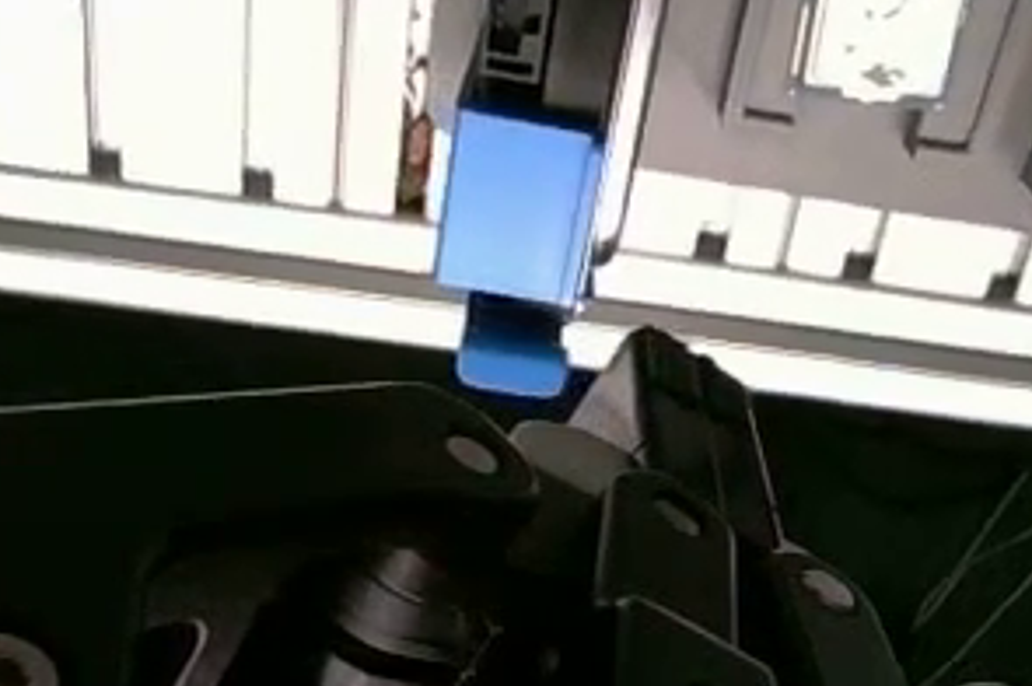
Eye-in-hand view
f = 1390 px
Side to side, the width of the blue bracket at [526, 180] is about 21mm.
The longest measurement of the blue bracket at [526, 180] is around 39mm.
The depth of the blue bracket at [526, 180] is 192mm.
